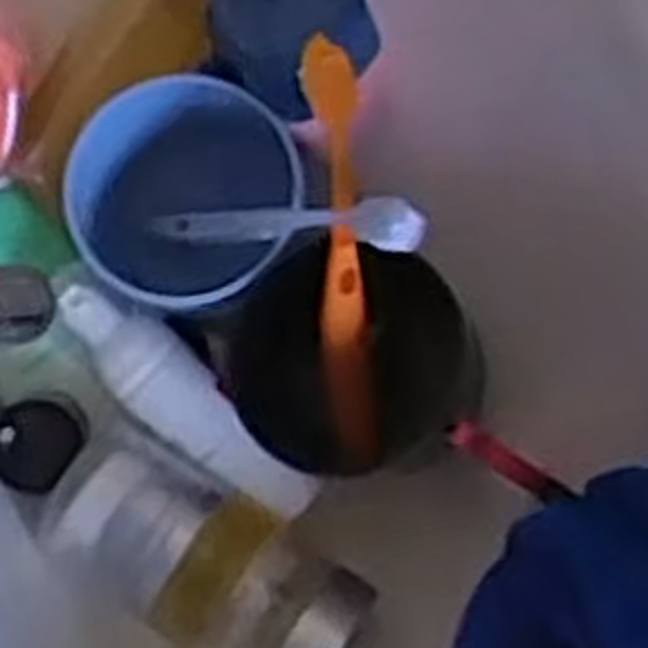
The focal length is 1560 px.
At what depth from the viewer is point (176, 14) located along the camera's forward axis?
0.623 m

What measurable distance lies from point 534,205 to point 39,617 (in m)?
0.250

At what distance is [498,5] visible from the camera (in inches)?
24.96

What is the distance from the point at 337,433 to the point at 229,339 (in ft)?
0.190

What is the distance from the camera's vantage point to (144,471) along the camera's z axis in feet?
1.944

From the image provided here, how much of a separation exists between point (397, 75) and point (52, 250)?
159 millimetres

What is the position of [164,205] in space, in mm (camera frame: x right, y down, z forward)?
(-66, -49, 647)

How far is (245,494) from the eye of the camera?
1.938 ft

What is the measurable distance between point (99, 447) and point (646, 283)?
22.1 cm

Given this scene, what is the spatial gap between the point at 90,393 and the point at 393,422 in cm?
14.7

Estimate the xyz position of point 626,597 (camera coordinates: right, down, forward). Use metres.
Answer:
(0.093, 0.084, 0.485)

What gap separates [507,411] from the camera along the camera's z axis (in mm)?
623

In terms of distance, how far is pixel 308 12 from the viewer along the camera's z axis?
0.553 meters

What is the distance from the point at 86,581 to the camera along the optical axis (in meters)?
0.580

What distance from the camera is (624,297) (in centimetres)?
61.5

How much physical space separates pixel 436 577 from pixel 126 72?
0.764 ft

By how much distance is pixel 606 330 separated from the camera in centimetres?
61.6

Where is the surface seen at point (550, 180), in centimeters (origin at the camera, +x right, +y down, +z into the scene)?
(9.3, -5.9, 63.3)
